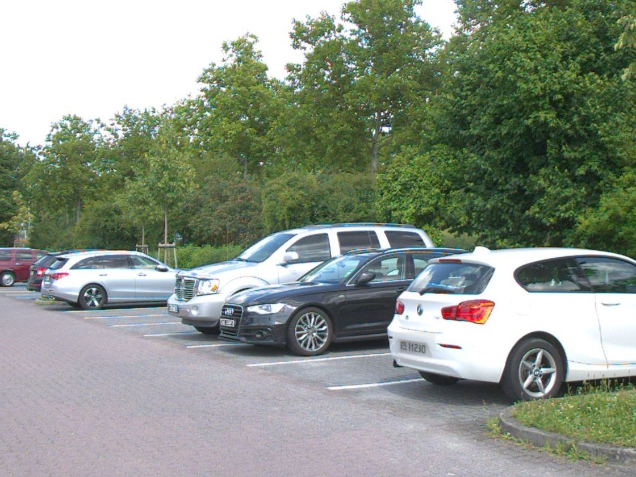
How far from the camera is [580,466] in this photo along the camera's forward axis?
643 centimetres

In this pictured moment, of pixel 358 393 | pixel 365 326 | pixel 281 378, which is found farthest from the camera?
pixel 365 326

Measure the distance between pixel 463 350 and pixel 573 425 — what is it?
187 centimetres

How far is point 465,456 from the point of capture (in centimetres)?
689

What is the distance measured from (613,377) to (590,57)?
13.6 meters

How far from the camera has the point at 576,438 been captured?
6.70 meters

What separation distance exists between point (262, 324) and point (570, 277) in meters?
4.94

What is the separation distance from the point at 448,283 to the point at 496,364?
125cm

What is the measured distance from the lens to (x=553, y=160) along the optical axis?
20350mm

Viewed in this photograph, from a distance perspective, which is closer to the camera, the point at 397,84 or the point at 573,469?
the point at 573,469

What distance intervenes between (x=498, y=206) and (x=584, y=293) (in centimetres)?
1277

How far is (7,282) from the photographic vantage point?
38380mm

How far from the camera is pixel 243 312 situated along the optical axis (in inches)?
517

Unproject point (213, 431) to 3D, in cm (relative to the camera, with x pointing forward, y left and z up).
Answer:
(781, 90, -157)

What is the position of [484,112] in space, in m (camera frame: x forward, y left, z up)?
(21.98, -3.96, 2.88)

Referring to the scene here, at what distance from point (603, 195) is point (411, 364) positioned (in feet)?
38.8

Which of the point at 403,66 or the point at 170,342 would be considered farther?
the point at 403,66

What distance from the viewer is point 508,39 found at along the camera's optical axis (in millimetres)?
19683

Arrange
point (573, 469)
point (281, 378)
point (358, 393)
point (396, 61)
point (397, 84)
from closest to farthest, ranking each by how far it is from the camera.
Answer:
1. point (573, 469)
2. point (358, 393)
3. point (281, 378)
4. point (397, 84)
5. point (396, 61)

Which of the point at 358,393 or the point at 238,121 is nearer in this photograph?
the point at 358,393

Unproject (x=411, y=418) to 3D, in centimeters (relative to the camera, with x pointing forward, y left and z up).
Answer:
(834, -85, -156)

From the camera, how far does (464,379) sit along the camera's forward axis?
896 cm

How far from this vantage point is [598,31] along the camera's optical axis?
853 inches
